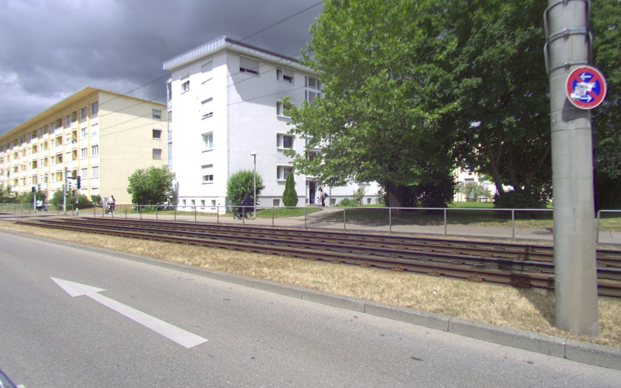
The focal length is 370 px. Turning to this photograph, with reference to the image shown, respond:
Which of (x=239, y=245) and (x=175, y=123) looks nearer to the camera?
(x=239, y=245)

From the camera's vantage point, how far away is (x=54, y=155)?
54662 millimetres

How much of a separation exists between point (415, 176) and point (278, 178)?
16092mm

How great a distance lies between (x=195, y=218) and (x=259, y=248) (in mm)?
16259

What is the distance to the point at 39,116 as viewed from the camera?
183ft

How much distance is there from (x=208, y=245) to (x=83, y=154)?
45881 mm

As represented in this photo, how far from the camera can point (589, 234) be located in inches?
489

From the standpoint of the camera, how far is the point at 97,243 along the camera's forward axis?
11.5m

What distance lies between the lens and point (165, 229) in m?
18.6

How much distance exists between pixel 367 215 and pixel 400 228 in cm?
507

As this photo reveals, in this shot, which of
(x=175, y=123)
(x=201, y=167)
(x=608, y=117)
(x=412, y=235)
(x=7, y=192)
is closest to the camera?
(x=412, y=235)

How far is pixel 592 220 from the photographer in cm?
1507

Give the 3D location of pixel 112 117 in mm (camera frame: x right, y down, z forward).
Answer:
(-25134, -9455, 45739)

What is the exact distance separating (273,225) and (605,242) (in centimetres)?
1269

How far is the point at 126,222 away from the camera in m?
23.8

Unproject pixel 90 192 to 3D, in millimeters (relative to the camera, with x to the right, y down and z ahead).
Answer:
(-28212, -228, 46052)

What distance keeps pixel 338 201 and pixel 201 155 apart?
44.2 feet

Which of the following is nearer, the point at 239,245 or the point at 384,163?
the point at 239,245

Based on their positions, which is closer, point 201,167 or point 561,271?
point 561,271

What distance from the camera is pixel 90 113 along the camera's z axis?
4627 cm

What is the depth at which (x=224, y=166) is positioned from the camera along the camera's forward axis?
28184 millimetres

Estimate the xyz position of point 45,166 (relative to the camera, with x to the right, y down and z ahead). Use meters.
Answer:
(-44.35, -4.45, 59.73)

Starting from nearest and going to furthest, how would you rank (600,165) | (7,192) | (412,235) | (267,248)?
(267,248) < (412,235) < (600,165) < (7,192)
